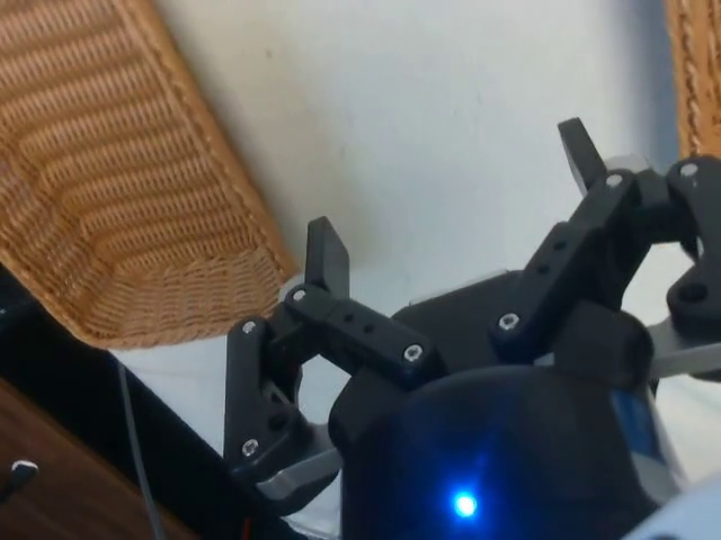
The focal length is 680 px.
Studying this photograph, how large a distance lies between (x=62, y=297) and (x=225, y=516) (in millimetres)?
744

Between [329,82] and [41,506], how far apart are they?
2.806ft

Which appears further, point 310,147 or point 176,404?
point 176,404

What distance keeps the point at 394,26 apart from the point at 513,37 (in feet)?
0.229

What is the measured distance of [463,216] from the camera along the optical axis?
1.666 feet

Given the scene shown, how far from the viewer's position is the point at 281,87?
1.440 feet

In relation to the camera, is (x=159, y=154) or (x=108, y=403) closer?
(x=159, y=154)

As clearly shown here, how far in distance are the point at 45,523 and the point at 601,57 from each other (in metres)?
1.017

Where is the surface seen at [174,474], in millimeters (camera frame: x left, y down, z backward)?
(284, 290, -1039)

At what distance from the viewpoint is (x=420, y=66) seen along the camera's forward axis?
42.3cm

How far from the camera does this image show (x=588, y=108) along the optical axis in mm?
437

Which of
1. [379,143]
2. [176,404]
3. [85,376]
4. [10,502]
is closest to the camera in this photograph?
[379,143]

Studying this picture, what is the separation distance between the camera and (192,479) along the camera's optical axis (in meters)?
1.073

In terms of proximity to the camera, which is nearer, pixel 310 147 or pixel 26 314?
pixel 310 147

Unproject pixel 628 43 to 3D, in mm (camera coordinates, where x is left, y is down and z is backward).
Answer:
(-155, -140, -405)

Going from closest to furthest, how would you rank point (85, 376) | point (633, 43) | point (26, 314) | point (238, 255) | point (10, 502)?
point (633, 43), point (238, 255), point (26, 314), point (85, 376), point (10, 502)

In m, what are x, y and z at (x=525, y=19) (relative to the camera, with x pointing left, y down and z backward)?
(-0.094, -0.151, -0.398)

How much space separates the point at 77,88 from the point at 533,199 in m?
0.315

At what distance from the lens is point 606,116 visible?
44.1 cm

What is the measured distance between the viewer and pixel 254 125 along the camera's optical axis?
1.510 ft

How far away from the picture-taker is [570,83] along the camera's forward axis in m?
0.426

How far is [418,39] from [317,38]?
6.1 cm

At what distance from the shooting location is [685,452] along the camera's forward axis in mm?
725
